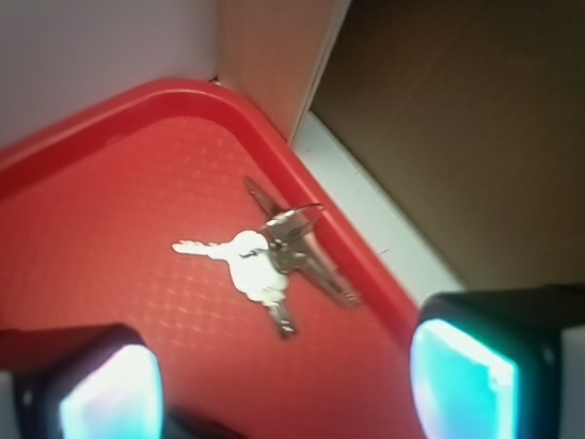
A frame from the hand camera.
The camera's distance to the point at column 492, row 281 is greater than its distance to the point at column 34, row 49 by 5.1 centimeters.
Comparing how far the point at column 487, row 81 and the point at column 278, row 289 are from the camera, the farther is the point at column 278, row 289.
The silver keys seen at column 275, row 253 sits 19.9 centimeters from the camera.
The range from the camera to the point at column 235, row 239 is 20.0 centimeters.
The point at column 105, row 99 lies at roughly 20.2 centimeters from the camera.
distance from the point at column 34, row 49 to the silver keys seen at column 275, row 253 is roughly 15.6 centimeters
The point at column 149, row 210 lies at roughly 19.8 centimeters from the camera.
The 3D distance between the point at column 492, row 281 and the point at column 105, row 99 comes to 25.3 centimeters.
